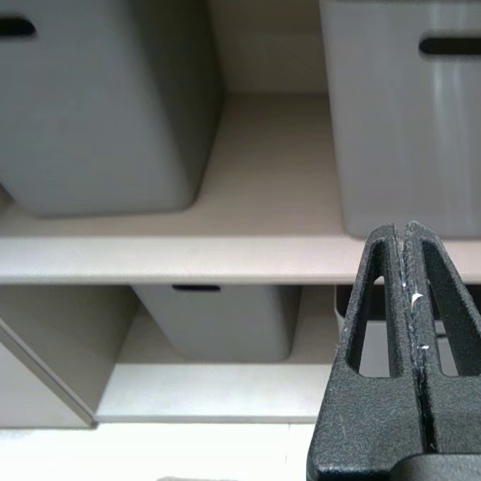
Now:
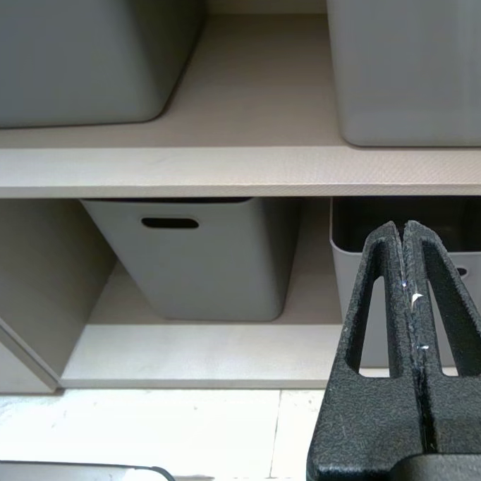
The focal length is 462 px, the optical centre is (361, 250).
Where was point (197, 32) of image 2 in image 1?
[217, 114]
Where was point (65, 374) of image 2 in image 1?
[99, 411]
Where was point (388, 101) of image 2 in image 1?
[383, 208]
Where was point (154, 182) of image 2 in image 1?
[190, 271]
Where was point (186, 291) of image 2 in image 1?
[206, 338]
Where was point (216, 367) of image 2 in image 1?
[231, 403]
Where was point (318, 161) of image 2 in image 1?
[325, 251]
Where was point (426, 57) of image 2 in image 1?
[413, 180]
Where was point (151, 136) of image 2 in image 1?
[185, 225]
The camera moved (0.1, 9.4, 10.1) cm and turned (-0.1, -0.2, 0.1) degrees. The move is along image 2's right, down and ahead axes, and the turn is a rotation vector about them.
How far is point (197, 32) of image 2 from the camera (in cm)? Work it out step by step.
In image 1: (217, 114)
Lens distortion: small
Without the rotation = (217, 114) rotated by (0.1, 0.2, -0.1) degrees = (218, 114)
Parallax in y = 114 − 32 = 82 px
Pixels from centre = 114 − 250 = -136 px
Depth = (focal length × move down − pixels from centre × move ahead) ÷ parallax = (462 × 9.4 − (-136) × 10.1) ÷ 82 = (4342.8 − (-1373.6)) ÷ 82 = 5716.4 ÷ 82 = 69.7 cm
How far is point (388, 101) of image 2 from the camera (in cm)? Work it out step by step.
In image 1: (383, 208)
Lens distortion: small
Without the rotation = (383, 208) rotated by (0.1, 0.2, -0.1) degrees = (385, 207)
Parallax in y = 207 − 101 = 106 px
Pixels from centre = 207 − 250 = -43 px
Depth = (focal length × move down − pixels from centre × move ahead) ÷ parallax = (462 × 9.4 − (-43) × 10.1) ÷ 106 = (4342.8 − (-434.3)) ÷ 106 = 4777.1 ÷ 106 = 45.1 cm
